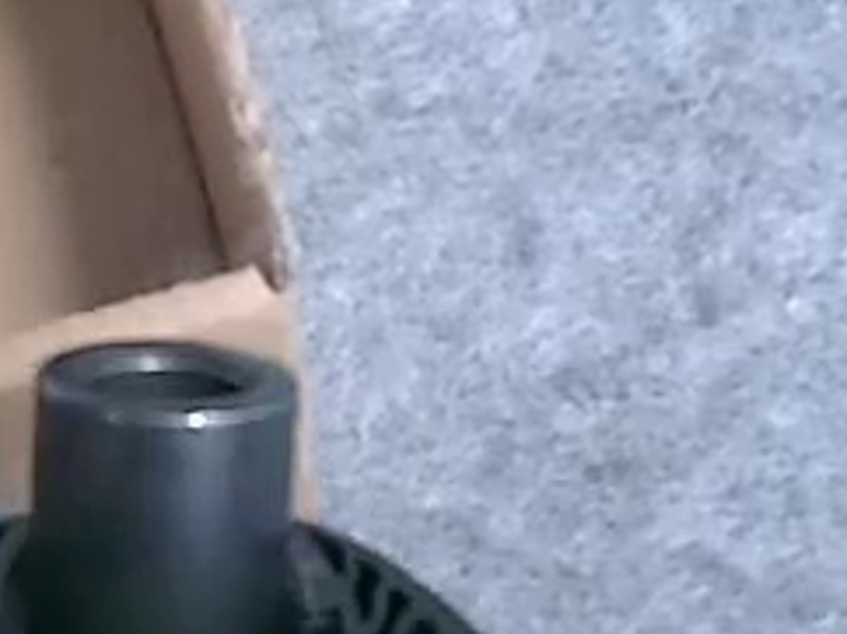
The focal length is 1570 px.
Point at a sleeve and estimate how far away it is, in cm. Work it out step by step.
Position in the image: (155, 471)
Edge pixels: (18, 613), (291, 618)
Apparent size = sqrt((291 - 18)^2 + (618 - 613)^2) = 273 px
Actual size ≈ 2.0 cm
Depth = focal length * actual size / apparent size = 1570 * 2.0 / 273 = 11.5 cm
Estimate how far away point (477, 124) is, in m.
0.216
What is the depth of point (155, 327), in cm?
14.3
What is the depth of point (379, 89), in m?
0.220
